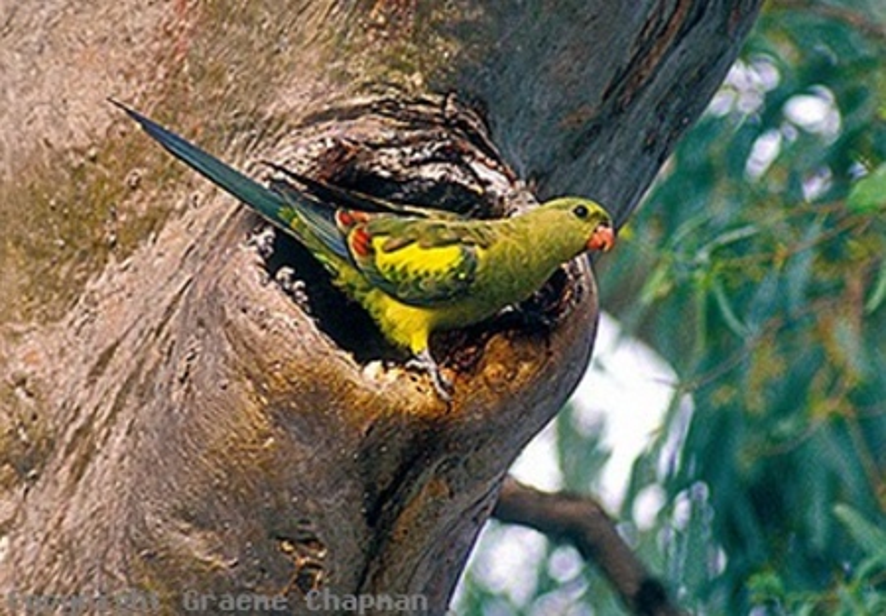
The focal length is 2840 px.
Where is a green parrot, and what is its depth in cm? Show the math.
Pixel: (414, 246)
Endpoints: (111, 101), (611, 246)
Span in the image = sqrt((611 - 111)^2 + (246 - 101)^2) = 521 px
True span: about 36.0 cm
Depth = focal length * true span / span in the image = 2840 * 36.0 / 521 = 196.2 cm
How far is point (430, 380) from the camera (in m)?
1.799
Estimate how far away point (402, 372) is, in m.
1.790
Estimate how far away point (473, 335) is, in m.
1.938
